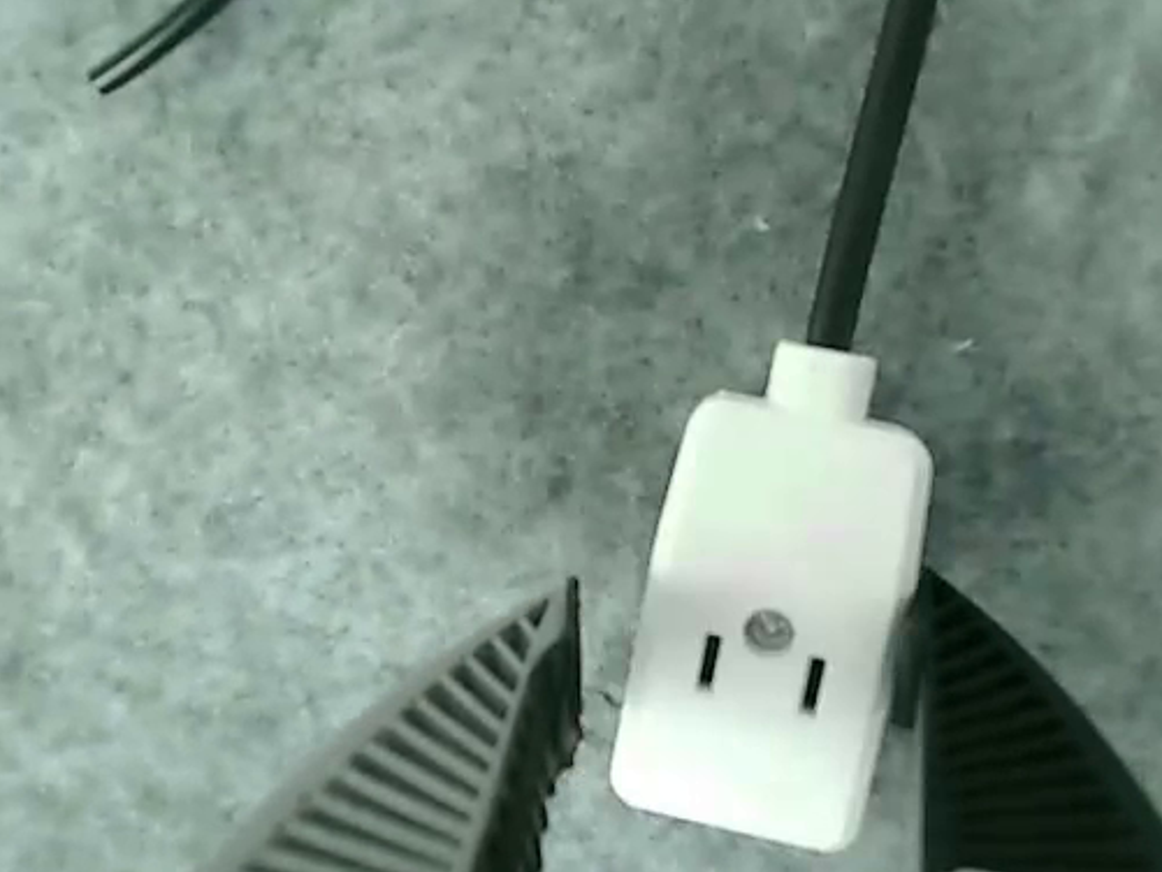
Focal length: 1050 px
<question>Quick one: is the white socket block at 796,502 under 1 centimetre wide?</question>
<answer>no</answer>
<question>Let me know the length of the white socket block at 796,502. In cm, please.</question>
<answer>5</answer>
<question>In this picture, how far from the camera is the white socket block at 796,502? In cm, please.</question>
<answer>11</answer>
